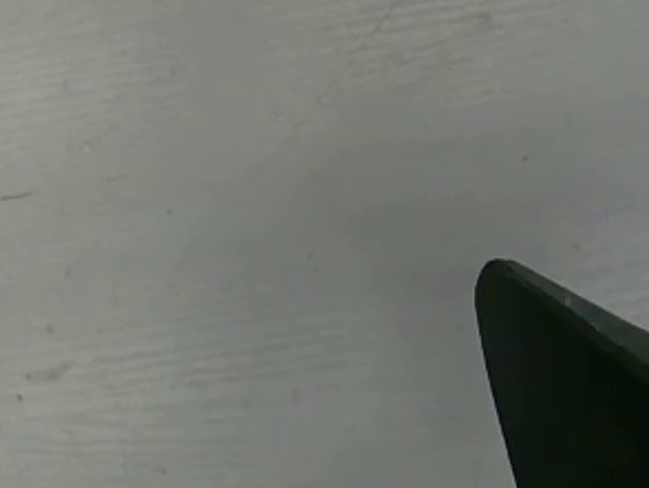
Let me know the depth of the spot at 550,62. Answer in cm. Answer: 23.7 centimeters
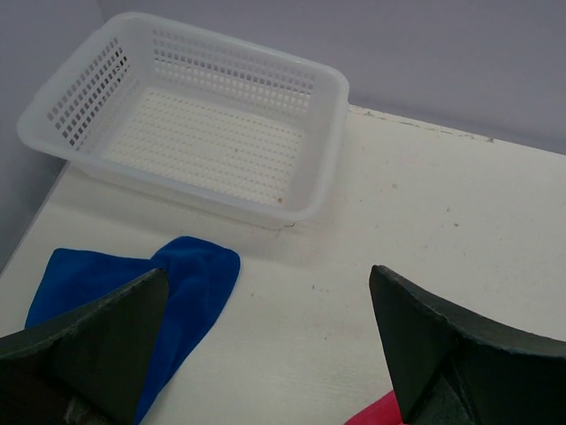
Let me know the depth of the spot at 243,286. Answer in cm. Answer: 42.3 centimeters
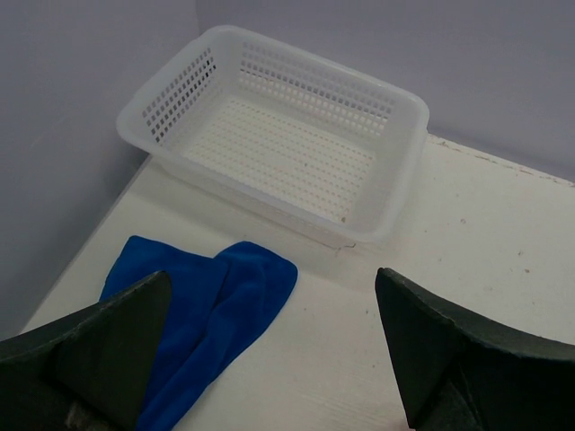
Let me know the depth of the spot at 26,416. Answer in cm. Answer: 6.7 centimeters
